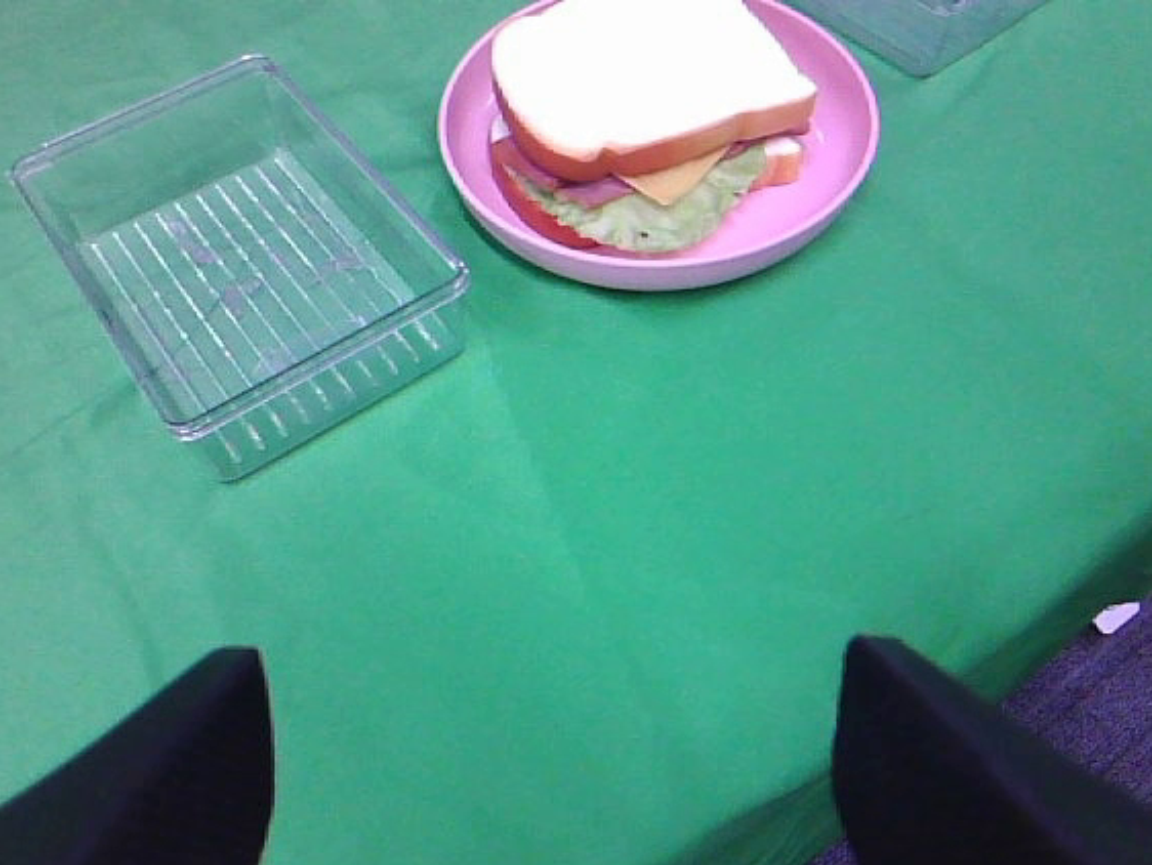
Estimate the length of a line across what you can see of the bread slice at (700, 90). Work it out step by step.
Real size ~ 14.5 cm
Opposite edges: (497, 90), (814, 90)
Size in pixels = 814 - 497 = 317 px
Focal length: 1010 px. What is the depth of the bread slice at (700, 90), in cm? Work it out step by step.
Depth = focal length * real size / size in pixels = 1010 * 14.5 / 317 = 46.2 cm
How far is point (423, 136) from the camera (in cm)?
53.6
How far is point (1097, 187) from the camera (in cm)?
49.3
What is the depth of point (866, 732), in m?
0.111
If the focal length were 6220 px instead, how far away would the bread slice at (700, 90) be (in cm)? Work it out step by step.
Depth = focal length * real size / size in pixels = 6220 * 14.5 / 317 = 284.5 cm
